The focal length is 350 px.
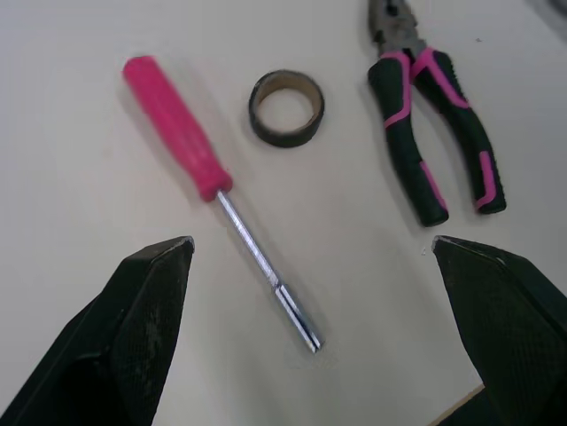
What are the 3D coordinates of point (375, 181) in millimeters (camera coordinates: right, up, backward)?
(48, 18, -188)

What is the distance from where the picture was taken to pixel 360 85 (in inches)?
8.04

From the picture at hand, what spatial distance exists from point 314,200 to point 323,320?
0.061m

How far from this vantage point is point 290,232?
18.2 centimetres

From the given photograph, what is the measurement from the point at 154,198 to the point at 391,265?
0.418 feet

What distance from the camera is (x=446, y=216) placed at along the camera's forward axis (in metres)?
0.171

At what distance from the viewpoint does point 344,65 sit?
208 mm

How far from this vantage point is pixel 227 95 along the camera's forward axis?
20.1 centimetres

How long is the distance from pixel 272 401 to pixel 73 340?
125 millimetres

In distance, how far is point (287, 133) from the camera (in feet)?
0.605

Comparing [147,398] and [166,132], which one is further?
[166,132]

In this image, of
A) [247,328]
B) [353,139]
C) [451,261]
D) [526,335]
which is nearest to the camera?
[526,335]

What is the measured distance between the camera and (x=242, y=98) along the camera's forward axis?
201mm

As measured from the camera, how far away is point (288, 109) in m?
0.199

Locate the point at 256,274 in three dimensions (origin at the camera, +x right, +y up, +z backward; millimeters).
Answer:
(-15, -30, -175)

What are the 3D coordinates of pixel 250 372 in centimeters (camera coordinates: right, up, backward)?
(-1.7, -7.3, -16.3)

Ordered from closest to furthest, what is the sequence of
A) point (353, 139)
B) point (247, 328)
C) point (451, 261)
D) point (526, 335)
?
1. point (526, 335)
2. point (451, 261)
3. point (247, 328)
4. point (353, 139)

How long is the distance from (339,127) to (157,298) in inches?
5.95

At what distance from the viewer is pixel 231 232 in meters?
0.180

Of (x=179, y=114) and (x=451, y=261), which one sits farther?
(x=179, y=114)

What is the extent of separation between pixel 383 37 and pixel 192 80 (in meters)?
0.112

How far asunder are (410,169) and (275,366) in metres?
0.116

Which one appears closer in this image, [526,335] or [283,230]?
[526,335]
